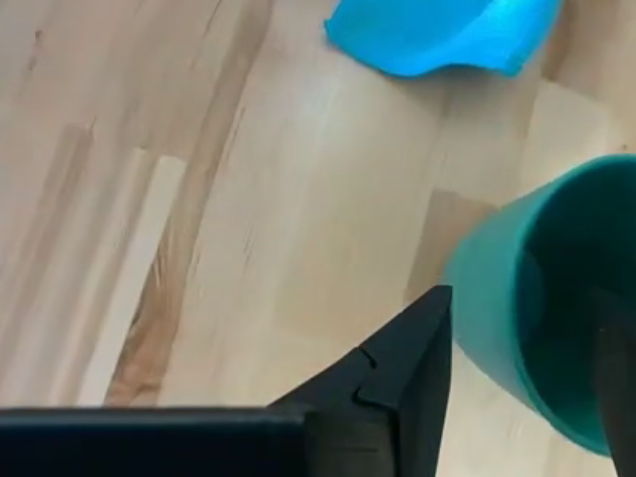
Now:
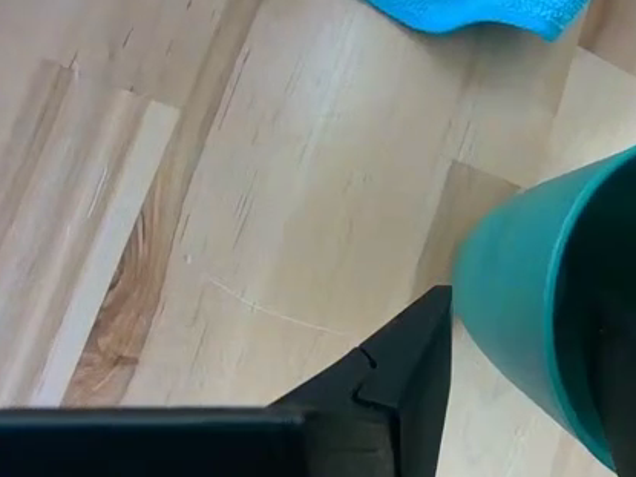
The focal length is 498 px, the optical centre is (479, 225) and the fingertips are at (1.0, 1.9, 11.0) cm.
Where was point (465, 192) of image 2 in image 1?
[446, 216]
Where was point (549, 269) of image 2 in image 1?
[508, 282]
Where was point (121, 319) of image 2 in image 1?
[144, 350]
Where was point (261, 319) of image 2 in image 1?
[269, 343]
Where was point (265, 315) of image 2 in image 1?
[273, 338]
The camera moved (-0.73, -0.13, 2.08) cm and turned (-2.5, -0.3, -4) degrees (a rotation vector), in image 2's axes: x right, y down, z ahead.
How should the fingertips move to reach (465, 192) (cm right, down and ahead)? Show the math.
Match in image 1: (446, 216)
Lens distortion: small
With the camera's turn undone = (446, 216) rotated by (2.5, 0.3, 4) degrees = (450, 192)
Disparity in x = 450 - 465 = -15 px
Pixels from centre = 450 - 479 = -29 px
Depth = (focal length × move right - pixels from centre × move ahead) / disparity = (498 × (-0.73) - (-29) × 2.08) / (-15) = (-363.54 - (-60.32)) / (-15) = -303.22 / (-15) = 20.2 cm
Right of the camera = (x - centre x) × depth / focal length = (465 - 479) × 20.2 / 498 = -0.6 cm
Down from the camera = (y - centre y) × depth / focal length = (192 - 225) × 20.2 / 498 = -1.3 cm
From the fingertips = (right, down, depth) - fingertips = (-0.6, -1.3, 20.2) - (1.0, 1.9, 11.0) = (-1.6, -3.2, 9.2) cm
Would closing now pinch that exact spot? no
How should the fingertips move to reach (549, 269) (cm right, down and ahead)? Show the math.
Match in image 1: (508, 282)
Lens distortion: small
With the camera's turn undone = (508, 282) rotated by (2.5, 0.3, 4) degrees = (507, 262)
Disparity in x = 507 - 549 = -42 px
Pixels from centre = 507 - 479 = 28 px
Depth = (focal length × move right - pixels from centre × move ahead) / disparity = (498 × (-0.73) - 28 × 2.08) / (-42) = (-363.54 - 58.24) / (-42) = -421.78 / (-42) = 10.0 cm
Right of the camera = (x - centre x) × depth / focal length = (549 - 479) × 10.0 / 498 = 1.4 cm
Down from the camera = (y - centre y) × depth / focal length = (269 - 225) × 10.0 / 498 = 0.9 cm
From the fingertips = (right, down, depth) - fingertips = (1.4, 0.9, 10.0) - (1.0, 1.9, 11.0) = (0.4, -1.0, -1.0) cm
Would closing now pinch that exact spot? maybe
